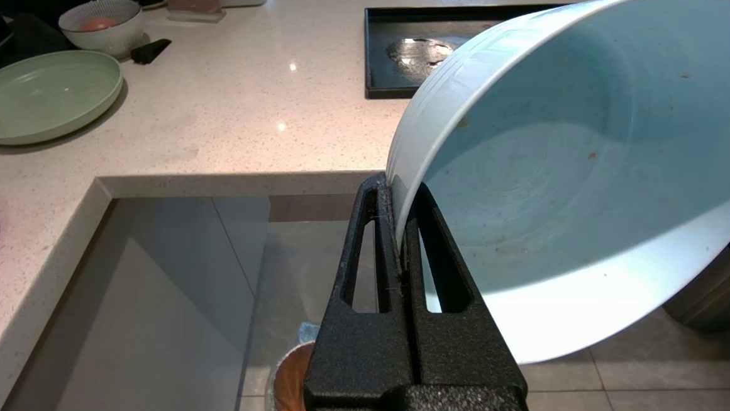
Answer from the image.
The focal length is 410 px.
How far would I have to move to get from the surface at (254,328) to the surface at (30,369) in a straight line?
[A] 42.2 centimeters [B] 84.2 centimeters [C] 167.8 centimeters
B
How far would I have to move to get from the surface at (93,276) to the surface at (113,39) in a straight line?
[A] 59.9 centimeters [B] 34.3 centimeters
B
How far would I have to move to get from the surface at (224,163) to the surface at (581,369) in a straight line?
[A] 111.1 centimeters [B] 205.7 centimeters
A
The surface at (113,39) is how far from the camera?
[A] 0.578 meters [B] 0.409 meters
A
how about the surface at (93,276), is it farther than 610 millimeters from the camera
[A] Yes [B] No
B
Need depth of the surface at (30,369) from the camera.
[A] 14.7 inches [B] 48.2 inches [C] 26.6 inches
A
